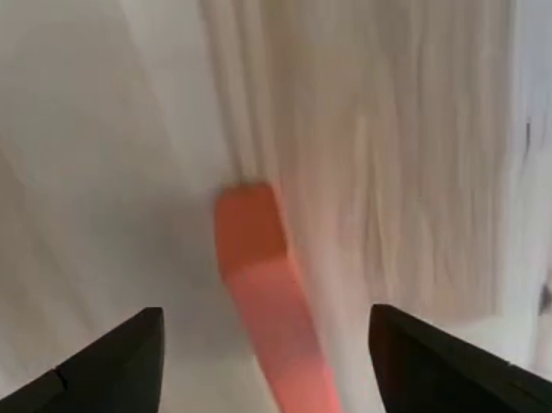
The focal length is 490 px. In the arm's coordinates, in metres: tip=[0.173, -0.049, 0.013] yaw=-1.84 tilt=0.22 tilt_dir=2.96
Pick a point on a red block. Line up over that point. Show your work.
Red block: at (273, 327)
Spot straight below the gripper: (274, 325)
Gap right in the picture: about 0.000 m
Gap up in the picture: about 0.001 m
Picture right, in the arm's axes = (cos(yaw), sin(yaw)) = (cos(-1.84), sin(-1.84)) = (-0.266, -0.964)
Picture up, in the arm's axes = (-sin(yaw), cos(yaw)) = (0.964, -0.266)
Move = gap right * picture right + gap up * picture up = 0.000 * (-0.266, -0.964) + 0.001 * (0.964, -0.266) = (0.001, 0.000) m
Target = tip + move = (0.173, -0.049) + (0.001, 0.000) = (0.174, -0.049) m
Length of the move = sqrt(0.001^2 + 0.000^2) = 0.001 m
Lined up before moving (within 0.02 m)? 0.001 < 0.02, so yes
